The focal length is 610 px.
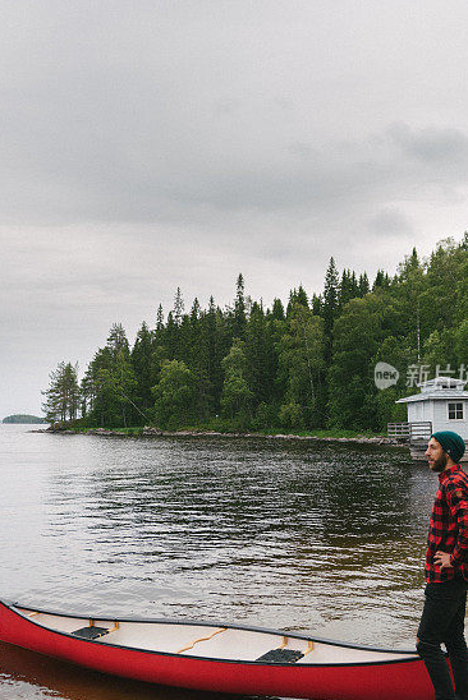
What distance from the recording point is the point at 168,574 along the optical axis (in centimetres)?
1495

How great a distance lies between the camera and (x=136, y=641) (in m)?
8.51

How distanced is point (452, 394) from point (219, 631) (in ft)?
142

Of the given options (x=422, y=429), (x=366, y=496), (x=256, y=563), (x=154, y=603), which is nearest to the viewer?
(x=154, y=603)

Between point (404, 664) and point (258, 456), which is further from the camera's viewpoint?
point (258, 456)

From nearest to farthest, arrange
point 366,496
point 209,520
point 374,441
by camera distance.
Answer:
point 209,520, point 366,496, point 374,441

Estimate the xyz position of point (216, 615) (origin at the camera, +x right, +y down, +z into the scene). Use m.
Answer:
(-0.33, 5.05, 11.38)

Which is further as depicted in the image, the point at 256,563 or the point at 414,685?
the point at 256,563

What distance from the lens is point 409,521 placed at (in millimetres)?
21100

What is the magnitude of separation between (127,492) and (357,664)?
27925 mm

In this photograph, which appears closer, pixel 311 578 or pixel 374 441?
pixel 311 578

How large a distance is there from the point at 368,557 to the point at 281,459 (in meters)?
36.4

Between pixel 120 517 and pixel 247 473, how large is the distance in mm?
17483

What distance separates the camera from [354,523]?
21056 millimetres

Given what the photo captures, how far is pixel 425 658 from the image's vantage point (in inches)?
220

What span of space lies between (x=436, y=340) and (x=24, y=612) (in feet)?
218

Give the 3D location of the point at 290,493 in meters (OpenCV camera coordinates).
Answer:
(2.80, 7.11, 29.66)

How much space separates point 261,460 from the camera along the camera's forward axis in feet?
168

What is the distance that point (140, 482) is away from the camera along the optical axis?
123ft

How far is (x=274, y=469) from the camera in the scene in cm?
4288

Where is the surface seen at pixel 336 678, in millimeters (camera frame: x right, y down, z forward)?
(1101, 3526, 6372)

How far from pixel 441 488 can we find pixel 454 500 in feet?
0.49

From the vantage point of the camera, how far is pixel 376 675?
20.1 ft
